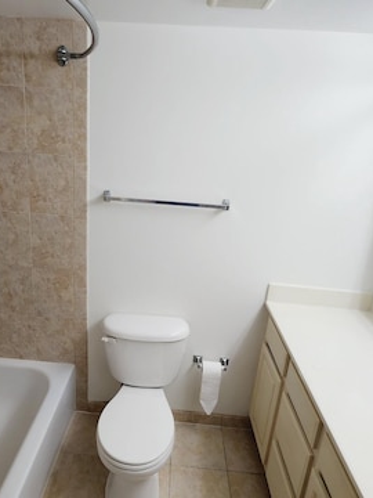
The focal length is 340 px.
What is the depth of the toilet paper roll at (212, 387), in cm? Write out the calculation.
Edge pixels: (212, 361), (208, 415)
Physical span ~ 29.7 cm
Span in pixels = sqrt((212 - 208)**2 + (415 - 361)**2) = 54 px
Distance = focal length * physical span / span in pixels = 340 * 29.7 / 54 = 187.0 cm
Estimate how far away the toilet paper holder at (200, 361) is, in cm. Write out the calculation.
Edge pixels: (192, 361), (229, 364)
Physical span ~ 20.8 cm
Span in pixels = sqrt((229 - 192)**2 + (364 - 361)**2) = 37 px
Distance = focal length * physical span / span in pixels = 340 * 20.8 / 37 = 191.1 cm
